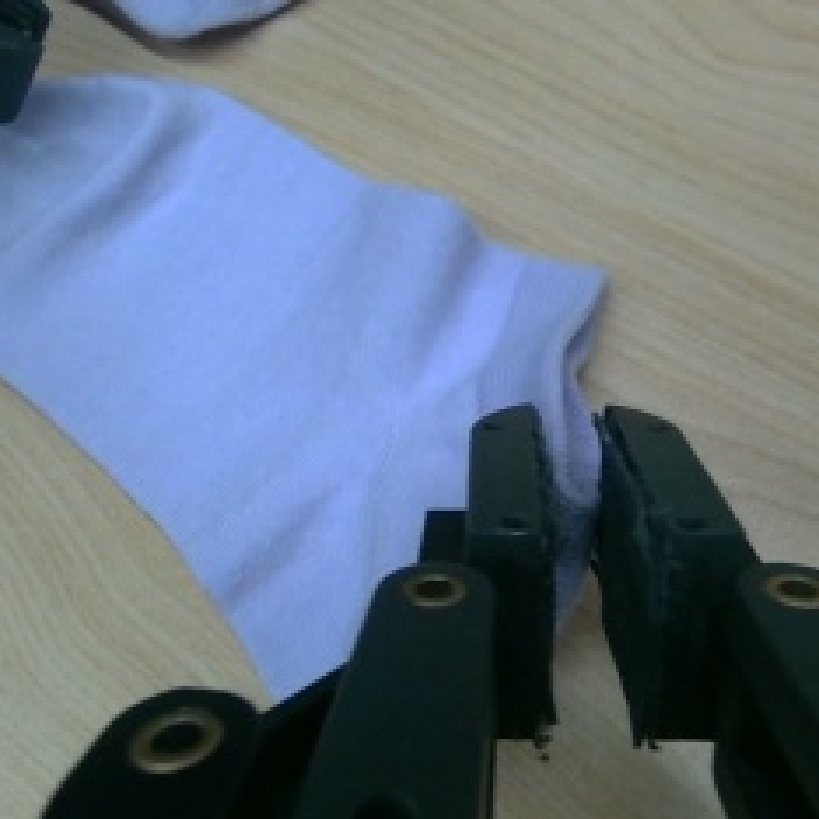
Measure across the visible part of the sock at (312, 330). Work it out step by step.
Physical size ≈ 8.2 cm
Edge pixels: (126, 493), (453, 208)
Size in the image = √((453 − 126)² + (493 − 208)²) = 434 px
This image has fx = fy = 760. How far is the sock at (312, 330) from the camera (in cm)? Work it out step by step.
Distance from the camera = focal length × physical size / size in the image = 760 × 8.2 / 434 = 14.4 cm
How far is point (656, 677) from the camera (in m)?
0.074
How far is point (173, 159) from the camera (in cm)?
17.7
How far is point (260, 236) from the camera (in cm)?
16.6
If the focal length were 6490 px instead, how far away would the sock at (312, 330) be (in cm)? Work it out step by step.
Distance from the camera = focal length × physical size / size in the image = 6490 × 8.2 / 434 = 122.6 cm
